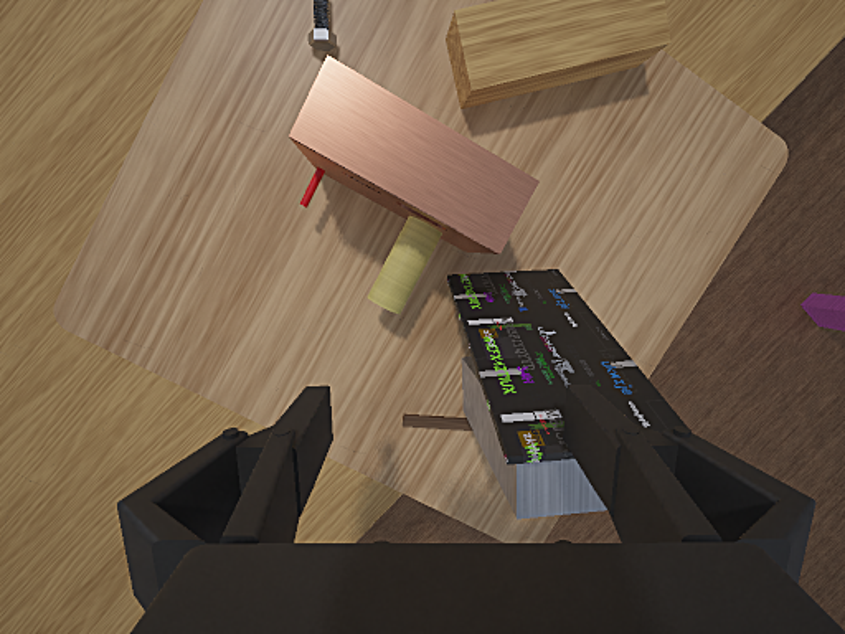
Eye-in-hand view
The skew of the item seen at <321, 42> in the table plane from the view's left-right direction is 90°.
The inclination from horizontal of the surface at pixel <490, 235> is 1°.
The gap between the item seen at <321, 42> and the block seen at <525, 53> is 7.2 centimetres.
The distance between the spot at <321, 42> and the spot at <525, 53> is 12.8 centimetres.
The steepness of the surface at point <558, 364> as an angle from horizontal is 67°.
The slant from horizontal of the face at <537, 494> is 0°.
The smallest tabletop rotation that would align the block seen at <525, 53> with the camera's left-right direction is 14°.
